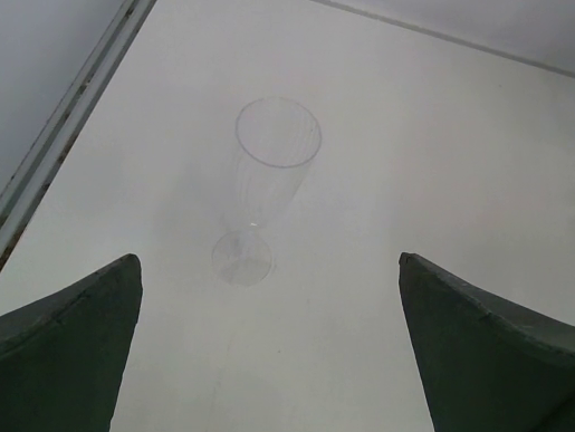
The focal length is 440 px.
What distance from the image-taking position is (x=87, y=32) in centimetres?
56.2

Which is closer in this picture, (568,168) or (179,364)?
(179,364)

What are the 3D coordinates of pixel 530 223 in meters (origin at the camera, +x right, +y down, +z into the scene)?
(0.297, 0.010, 0.536)

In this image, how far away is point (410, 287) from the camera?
13.9cm

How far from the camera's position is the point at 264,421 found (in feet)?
1.243

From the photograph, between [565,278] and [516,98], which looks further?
[516,98]

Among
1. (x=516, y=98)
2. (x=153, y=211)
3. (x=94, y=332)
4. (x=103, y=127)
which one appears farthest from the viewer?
(x=516, y=98)

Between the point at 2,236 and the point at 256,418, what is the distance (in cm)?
30.7

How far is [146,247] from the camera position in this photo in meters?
0.433

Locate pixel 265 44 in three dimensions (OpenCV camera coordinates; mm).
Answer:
(-32, -240, 602)

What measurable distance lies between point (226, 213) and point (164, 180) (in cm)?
7.8

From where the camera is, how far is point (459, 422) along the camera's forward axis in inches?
4.10

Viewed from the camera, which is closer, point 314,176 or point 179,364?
point 179,364

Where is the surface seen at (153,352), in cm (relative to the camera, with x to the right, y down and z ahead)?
(-12.1, 12.3, 38.8)

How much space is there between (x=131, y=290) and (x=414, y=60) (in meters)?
0.612

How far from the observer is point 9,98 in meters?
0.443

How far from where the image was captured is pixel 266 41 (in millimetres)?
605

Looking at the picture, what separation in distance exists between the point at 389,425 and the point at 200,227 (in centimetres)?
26.3

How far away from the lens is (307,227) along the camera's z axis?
1.566 feet

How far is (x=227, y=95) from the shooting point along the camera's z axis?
0.545 meters

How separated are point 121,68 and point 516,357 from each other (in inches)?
21.99

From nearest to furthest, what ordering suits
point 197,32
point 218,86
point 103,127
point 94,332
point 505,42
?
point 94,332
point 103,127
point 218,86
point 197,32
point 505,42

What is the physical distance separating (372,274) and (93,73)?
446 millimetres
